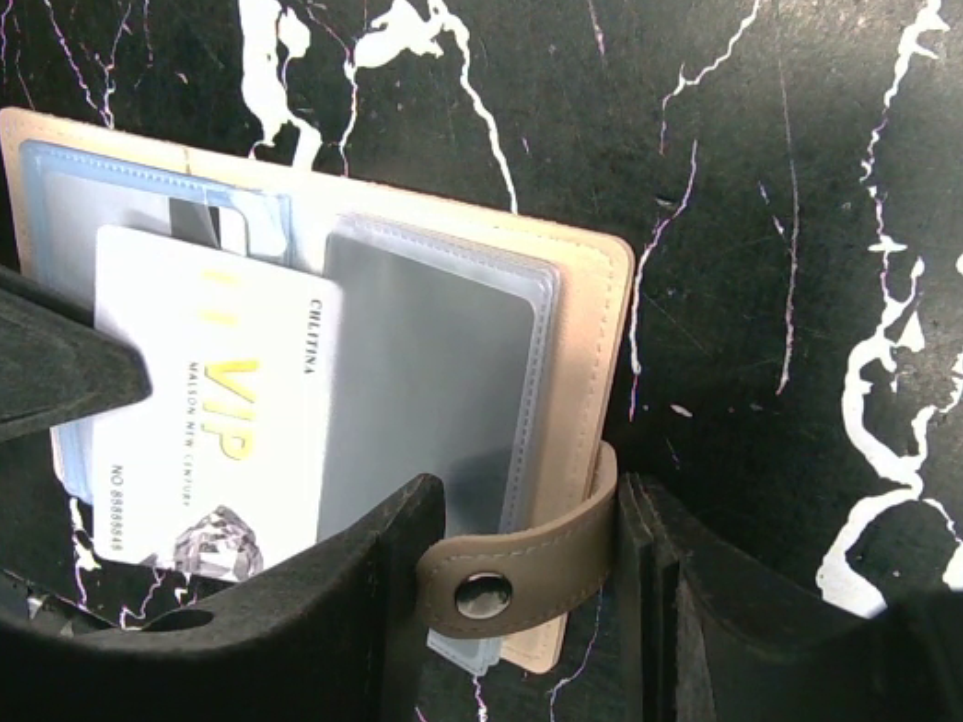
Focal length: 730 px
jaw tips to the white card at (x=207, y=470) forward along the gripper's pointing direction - 0.016 m
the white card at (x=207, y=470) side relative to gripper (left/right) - left
